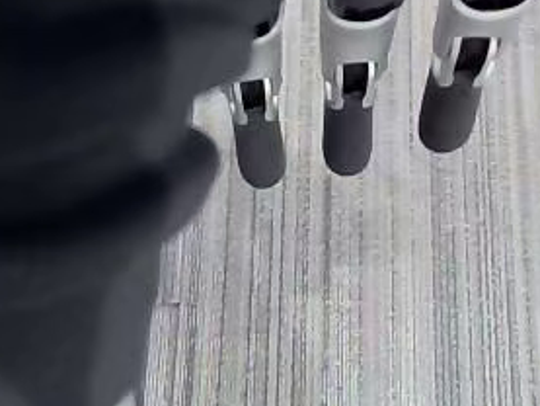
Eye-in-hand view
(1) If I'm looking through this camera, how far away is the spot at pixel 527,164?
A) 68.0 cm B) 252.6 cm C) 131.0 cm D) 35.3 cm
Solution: A
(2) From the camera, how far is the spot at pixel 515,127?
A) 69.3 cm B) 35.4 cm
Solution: A
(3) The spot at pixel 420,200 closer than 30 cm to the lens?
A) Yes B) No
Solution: B
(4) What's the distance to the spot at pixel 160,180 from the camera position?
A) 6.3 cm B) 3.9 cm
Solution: A
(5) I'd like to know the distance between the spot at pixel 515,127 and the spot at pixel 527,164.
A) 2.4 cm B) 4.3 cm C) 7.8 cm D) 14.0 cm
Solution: B
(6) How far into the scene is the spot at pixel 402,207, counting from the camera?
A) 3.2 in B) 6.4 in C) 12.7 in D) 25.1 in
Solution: D
